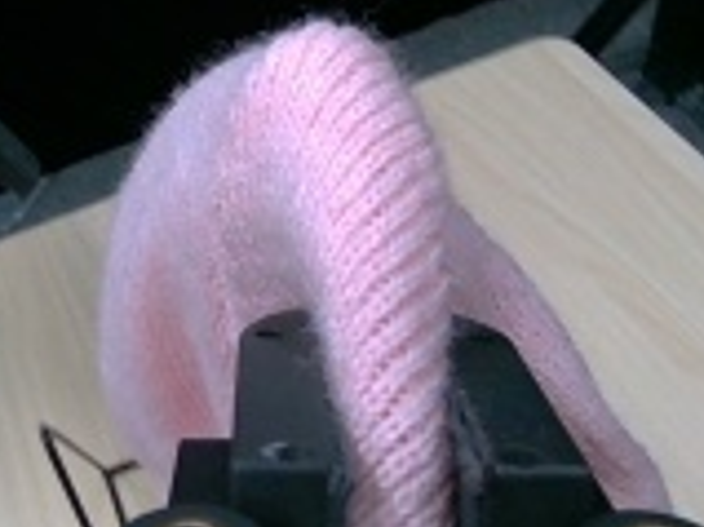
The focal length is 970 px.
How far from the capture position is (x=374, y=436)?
89 millimetres

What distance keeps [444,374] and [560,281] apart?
49.9 cm

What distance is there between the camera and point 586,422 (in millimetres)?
132

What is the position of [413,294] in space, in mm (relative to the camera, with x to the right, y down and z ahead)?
(6, 3, 93)

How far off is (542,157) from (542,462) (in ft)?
1.931

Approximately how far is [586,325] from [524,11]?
1367 millimetres

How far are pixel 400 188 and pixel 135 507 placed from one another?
0.431 m

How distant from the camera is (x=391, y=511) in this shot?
0.087 m

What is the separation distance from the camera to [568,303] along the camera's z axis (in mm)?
570

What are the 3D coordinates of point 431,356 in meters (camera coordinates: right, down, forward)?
(0.007, 0.009, 0.093)

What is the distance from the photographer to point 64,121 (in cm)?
134.9

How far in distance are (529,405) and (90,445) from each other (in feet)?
1.515

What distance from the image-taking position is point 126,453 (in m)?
0.510

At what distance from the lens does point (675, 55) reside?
1.655 metres

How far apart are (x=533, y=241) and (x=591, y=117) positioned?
124mm

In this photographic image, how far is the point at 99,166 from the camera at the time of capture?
1.491 meters

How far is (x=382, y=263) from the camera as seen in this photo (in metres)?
0.093

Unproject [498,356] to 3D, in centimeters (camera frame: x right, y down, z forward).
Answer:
(1.6, 1.0, 10.7)
